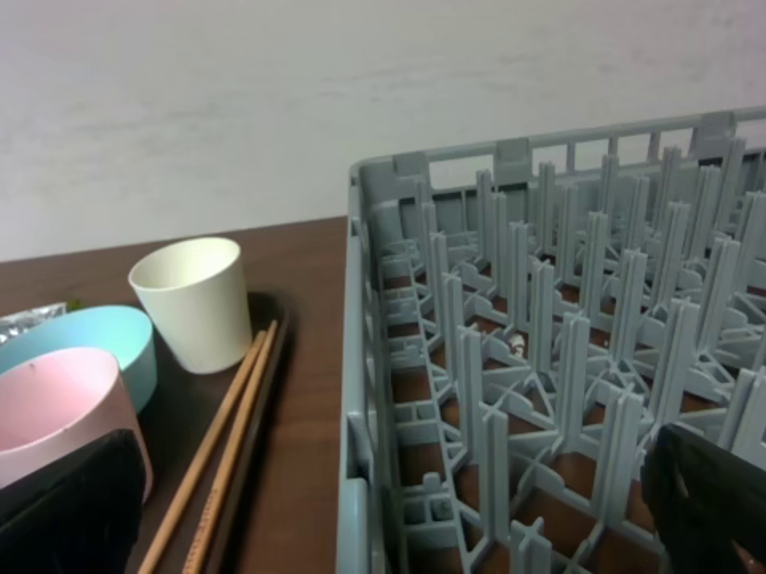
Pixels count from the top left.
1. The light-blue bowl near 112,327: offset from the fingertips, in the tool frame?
Left: 0.207 m; down: 0.119 m; forward: 0.265 m.
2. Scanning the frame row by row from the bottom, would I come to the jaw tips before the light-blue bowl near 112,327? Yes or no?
Yes.
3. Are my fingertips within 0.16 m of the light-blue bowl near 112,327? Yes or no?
No.
